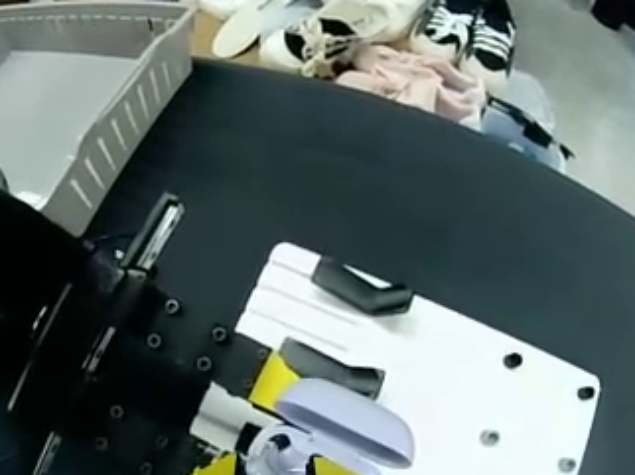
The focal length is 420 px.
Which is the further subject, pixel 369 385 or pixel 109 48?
pixel 109 48

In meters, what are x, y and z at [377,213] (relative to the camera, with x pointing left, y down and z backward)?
(-0.049, -0.020, -0.340)

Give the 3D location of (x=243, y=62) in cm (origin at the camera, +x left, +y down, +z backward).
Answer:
(13.3, -34.3, -74.7)

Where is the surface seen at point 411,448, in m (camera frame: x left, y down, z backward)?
(-0.030, 0.064, -0.114)

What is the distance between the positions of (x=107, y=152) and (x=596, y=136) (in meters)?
1.877

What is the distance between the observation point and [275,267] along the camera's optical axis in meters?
0.306

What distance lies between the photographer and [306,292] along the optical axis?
299 mm

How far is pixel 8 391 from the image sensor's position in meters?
0.113

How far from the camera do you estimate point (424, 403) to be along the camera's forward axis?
0.269 meters

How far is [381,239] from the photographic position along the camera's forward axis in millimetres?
331

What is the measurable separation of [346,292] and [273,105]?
8.12 inches

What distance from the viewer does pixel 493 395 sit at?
274 mm

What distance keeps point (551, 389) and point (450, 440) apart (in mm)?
98

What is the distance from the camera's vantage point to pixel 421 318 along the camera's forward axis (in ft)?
0.971

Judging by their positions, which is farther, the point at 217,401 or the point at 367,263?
the point at 367,263

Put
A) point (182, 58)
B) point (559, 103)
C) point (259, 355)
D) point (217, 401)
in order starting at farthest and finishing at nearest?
1. point (559, 103)
2. point (182, 58)
3. point (217, 401)
4. point (259, 355)

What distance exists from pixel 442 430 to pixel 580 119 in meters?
1.806

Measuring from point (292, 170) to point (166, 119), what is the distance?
139mm

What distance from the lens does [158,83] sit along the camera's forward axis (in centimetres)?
34.8

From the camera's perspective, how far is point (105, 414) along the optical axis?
0.414ft

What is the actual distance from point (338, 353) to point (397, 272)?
0.081 metres

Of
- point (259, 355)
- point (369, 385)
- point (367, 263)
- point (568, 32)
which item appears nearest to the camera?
point (259, 355)

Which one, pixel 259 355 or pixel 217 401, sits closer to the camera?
pixel 259 355
